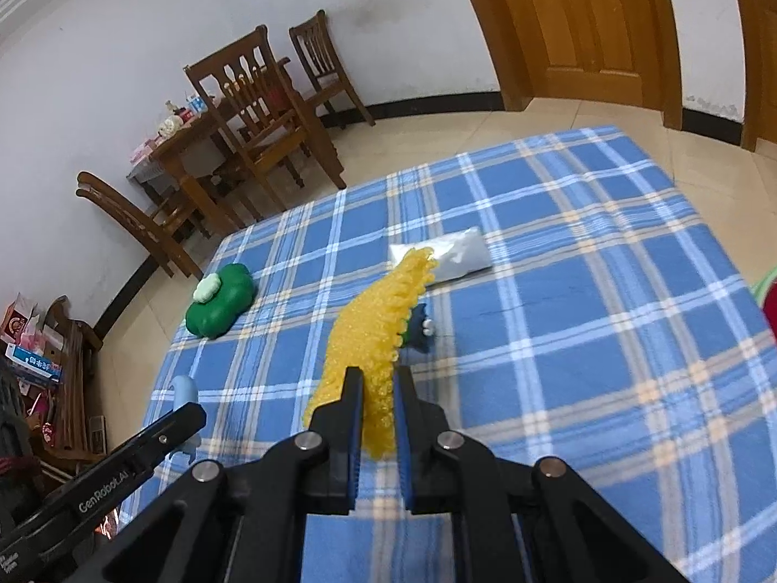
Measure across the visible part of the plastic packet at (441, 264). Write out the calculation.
True span: about 3.1 cm
Endpoints: (436, 237), (445, 281)
Apparent span = sqrt((445 - 436)^2 + (281 - 237)^2) = 45 px
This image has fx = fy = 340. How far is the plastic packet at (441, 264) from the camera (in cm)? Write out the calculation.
Distance = focal length * true span / apparent span = 340 * 3.1 / 45 = 23.4 cm
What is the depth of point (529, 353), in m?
0.181
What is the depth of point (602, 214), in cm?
21.6
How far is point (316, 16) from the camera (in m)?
1.569
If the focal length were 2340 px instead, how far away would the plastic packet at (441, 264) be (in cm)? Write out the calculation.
Distance = focal length * true span / apparent span = 2340 * 3.1 / 45 = 161.2 cm
